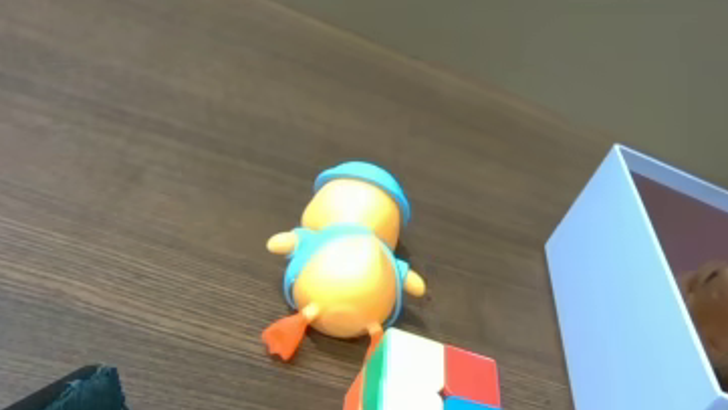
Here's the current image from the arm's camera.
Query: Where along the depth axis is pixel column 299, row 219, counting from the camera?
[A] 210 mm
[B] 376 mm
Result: B
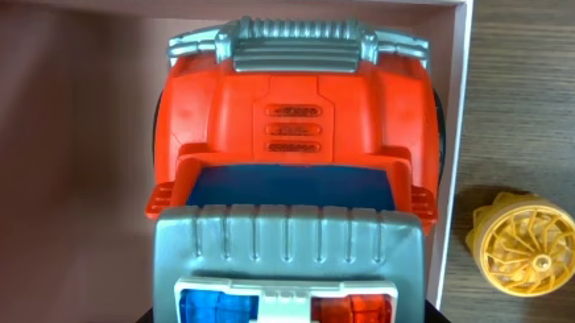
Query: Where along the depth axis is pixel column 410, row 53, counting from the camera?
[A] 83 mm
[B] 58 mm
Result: A
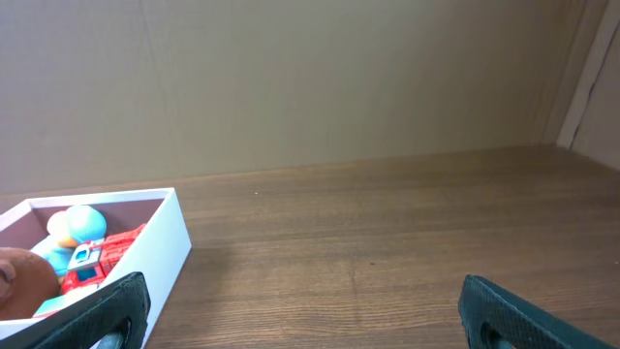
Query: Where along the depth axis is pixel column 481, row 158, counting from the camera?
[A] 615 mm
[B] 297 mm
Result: A
